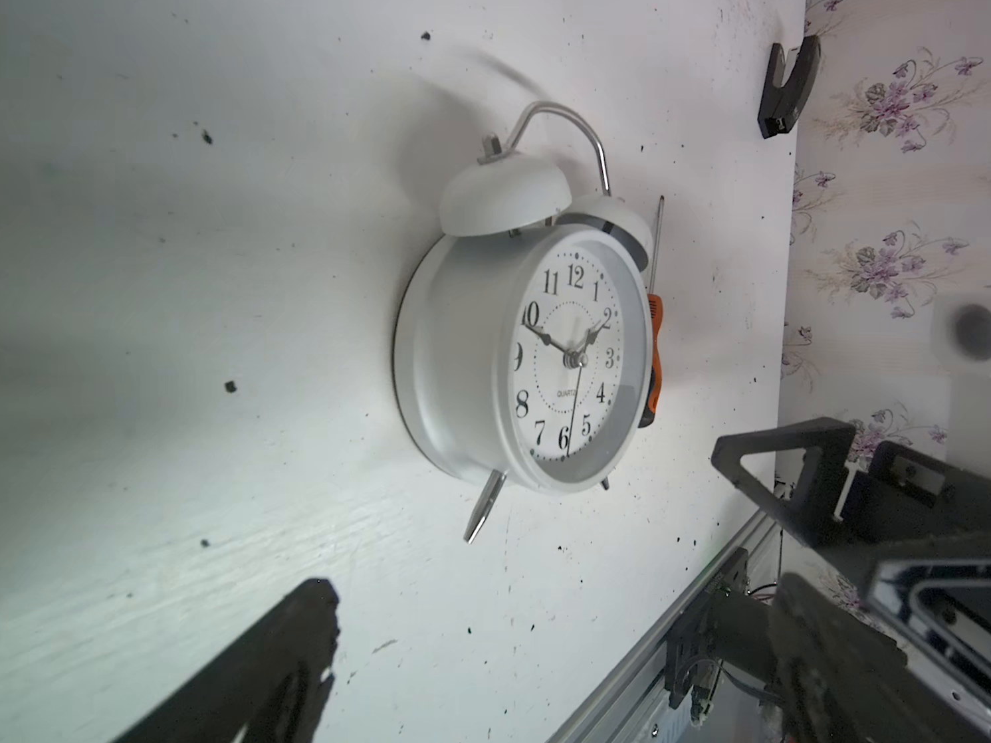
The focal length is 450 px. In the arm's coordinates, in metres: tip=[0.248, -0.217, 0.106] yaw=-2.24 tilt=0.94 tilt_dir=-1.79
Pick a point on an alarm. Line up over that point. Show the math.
Alarm: at (506, 405)
Going straight down, the gripper lands at: (334, 475)
Offset right in the image ≈ 0.033 m
Offset up in the image ≈ 0.026 m
Image right, in the arm's axes = (cos(yaw), sin(yaw)) = (cos(-2.24), sin(-2.24)) = (-0.620, -0.784)
Image up, in the arm's axes = (-sin(yaw), cos(yaw)) = (0.784, -0.620)
Move = offset right × image right + offset up × image up = 0.033 × (-0.620, -0.784) + 0.026 × (0.784, -0.620) = (0.000, -0.042) m
New position = tip + move = (0.248, -0.217) + (0.000, -0.042) = (0.248, -0.259) m
Length of the move = √(0.000² + (-0.042)²) = 0.042 m
Lined up before the move (within 0.02 m)? 0.042 ≥ 0.02, so no
